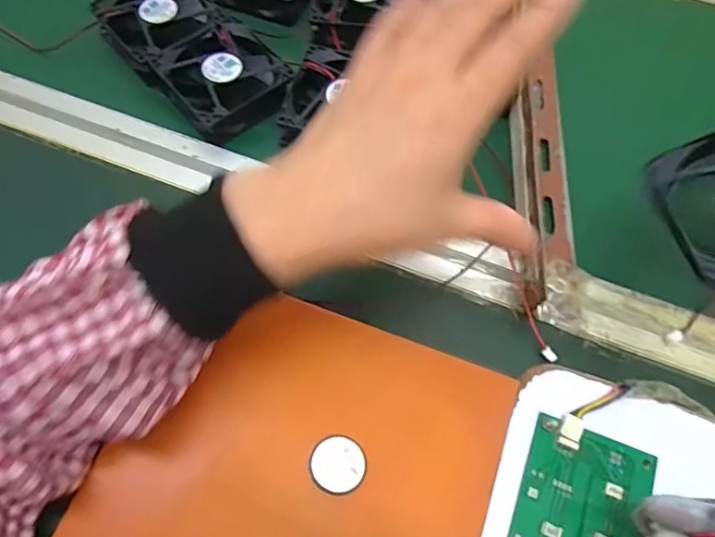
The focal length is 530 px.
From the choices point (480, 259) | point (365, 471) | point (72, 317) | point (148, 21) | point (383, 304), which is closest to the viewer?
point (72, 317)

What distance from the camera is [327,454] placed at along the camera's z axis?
280 millimetres

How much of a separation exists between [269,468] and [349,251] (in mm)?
131

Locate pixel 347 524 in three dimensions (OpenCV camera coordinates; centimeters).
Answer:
(-0.5, 13.1, 26.8)

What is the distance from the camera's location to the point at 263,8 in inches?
17.87

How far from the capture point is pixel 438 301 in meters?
0.56

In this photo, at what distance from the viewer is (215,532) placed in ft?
0.89

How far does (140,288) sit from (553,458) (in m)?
0.23

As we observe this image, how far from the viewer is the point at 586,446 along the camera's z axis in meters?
0.30

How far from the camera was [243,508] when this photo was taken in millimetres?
274

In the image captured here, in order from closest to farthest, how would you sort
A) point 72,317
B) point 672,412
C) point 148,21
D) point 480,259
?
point 72,317 → point 672,412 → point 480,259 → point 148,21

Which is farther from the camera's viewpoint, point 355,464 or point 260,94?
point 260,94

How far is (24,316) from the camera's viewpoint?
21.3cm

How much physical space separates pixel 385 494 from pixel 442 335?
0.973ft

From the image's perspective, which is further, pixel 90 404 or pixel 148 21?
pixel 148 21

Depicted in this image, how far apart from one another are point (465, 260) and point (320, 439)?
156 mm

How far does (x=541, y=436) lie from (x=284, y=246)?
0.602 ft

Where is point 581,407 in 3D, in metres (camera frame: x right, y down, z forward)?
(0.125, 0.078, 0.302)

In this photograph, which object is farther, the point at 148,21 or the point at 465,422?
the point at 148,21

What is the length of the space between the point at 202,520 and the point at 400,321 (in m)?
0.33

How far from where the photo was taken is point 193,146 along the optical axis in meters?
0.39

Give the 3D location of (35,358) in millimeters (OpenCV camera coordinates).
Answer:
(-130, 36, 208)

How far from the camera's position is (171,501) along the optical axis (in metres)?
0.28
